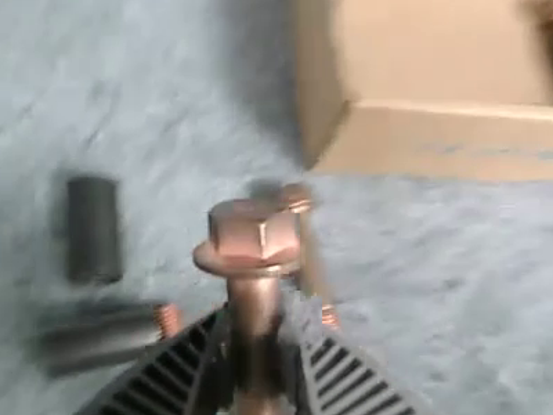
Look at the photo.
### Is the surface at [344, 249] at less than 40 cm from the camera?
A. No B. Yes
B.

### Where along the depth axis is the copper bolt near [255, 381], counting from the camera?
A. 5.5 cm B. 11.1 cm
B.

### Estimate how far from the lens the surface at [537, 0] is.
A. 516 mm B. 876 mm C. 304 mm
C.

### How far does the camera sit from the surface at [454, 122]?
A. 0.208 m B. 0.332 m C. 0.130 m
A.

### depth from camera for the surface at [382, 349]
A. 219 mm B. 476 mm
A.

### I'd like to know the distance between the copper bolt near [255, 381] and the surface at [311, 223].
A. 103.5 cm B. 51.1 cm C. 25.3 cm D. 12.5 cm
D.

